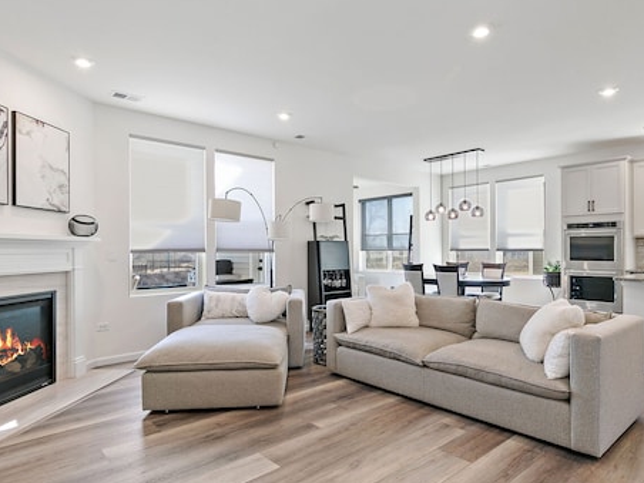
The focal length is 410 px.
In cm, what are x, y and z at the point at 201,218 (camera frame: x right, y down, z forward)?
(-152, -28, 531)

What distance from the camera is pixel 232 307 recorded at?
4364mm

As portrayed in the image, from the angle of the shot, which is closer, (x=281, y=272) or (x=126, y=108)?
(x=126, y=108)

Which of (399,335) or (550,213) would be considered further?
(550,213)

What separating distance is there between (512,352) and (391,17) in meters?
2.54

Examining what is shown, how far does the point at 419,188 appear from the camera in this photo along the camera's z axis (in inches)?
325

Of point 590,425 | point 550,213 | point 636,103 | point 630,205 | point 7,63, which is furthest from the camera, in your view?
point 550,213

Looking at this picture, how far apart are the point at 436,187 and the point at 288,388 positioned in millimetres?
6132

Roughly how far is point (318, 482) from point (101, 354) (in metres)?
3.31

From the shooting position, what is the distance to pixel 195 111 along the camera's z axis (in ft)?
15.7

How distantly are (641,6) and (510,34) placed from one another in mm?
777

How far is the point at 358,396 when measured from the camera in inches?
135

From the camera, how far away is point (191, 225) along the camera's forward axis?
524 centimetres

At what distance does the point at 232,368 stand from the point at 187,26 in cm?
249

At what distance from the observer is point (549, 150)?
650 cm

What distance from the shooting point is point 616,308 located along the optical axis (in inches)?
221

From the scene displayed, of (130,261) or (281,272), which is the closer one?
(130,261)

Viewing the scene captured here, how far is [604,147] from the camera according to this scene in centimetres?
629

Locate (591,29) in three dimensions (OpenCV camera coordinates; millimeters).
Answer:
(1925, -1508, 2882)

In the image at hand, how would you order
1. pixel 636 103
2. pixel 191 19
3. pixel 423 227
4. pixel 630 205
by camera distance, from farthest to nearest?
1. pixel 423 227
2. pixel 630 205
3. pixel 636 103
4. pixel 191 19

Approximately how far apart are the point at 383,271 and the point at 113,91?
234 inches

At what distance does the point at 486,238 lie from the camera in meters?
7.81

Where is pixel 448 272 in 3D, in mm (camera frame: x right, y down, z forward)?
(1645, 412, 5283)
